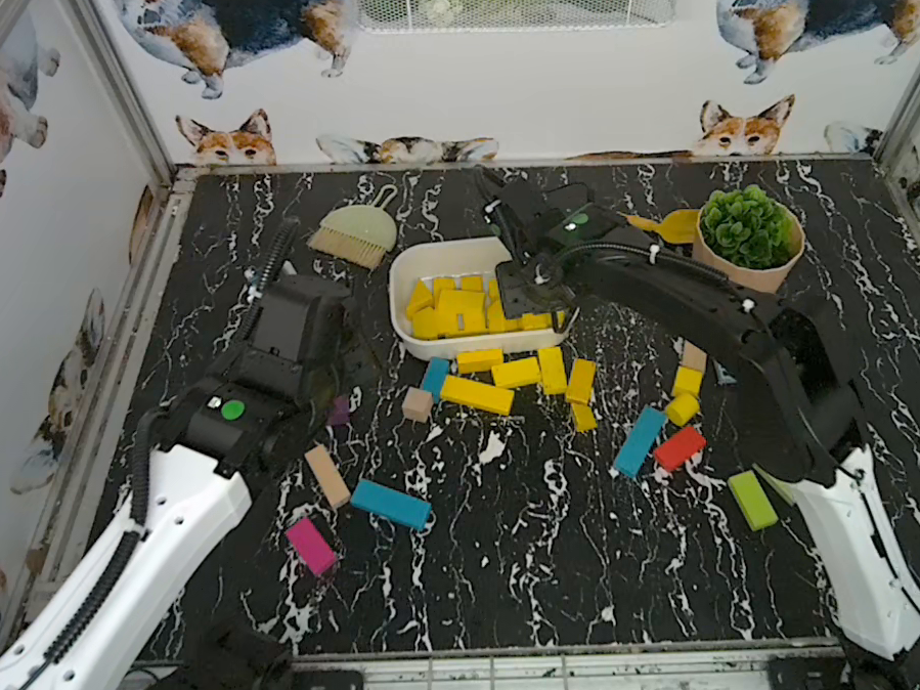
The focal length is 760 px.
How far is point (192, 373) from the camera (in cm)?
100.6
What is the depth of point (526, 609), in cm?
81.7
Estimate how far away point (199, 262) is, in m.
1.127
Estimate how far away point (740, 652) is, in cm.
79.6
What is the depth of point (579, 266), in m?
0.712
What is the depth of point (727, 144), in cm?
127.4
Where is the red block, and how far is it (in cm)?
(674, 454), 92.5 cm
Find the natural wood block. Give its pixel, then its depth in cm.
(332, 482), 89.8 cm
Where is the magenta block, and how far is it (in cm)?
(304, 536), 86.1 cm
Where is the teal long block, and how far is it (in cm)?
(397, 506), 88.0 cm
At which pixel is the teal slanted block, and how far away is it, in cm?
(638, 440), 92.9 cm
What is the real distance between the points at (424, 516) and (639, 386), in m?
0.316
